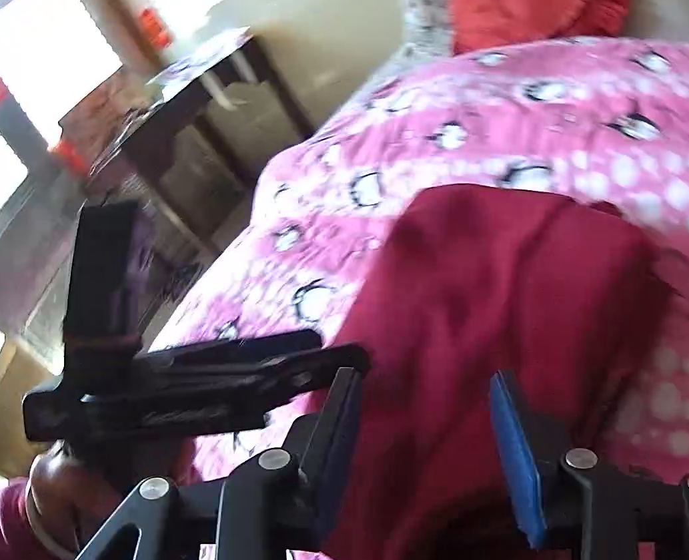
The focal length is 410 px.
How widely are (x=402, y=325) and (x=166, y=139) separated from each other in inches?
61.97

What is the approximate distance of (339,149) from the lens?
529mm

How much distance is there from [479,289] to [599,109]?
0.22 meters

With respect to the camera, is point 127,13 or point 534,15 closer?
point 534,15

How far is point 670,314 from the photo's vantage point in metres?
0.19

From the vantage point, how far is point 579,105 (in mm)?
299

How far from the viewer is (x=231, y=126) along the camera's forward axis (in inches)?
91.09

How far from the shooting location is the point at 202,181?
2527 mm

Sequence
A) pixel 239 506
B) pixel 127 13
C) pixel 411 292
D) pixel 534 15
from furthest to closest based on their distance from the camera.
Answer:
pixel 127 13
pixel 534 15
pixel 411 292
pixel 239 506

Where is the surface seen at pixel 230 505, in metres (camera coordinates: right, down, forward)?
(-0.023, 0.041, 0.066)

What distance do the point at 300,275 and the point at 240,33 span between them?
1.69m

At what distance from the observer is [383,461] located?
0.588 ft

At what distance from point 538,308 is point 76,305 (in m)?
0.21

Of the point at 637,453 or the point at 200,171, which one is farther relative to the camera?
the point at 200,171

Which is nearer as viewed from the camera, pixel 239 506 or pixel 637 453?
pixel 239 506

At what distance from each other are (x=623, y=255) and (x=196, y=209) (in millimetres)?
2619

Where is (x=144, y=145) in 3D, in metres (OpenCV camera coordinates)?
(-0.793, -0.502, 1.401)

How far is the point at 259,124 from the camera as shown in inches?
84.91

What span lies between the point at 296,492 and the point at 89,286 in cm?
13.4

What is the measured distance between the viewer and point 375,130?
49.7 cm

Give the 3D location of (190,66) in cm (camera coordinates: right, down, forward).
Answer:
(-75.1, -96.1, 162.6)

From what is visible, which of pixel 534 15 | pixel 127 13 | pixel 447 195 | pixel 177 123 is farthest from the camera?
pixel 127 13

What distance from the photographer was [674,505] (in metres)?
0.05
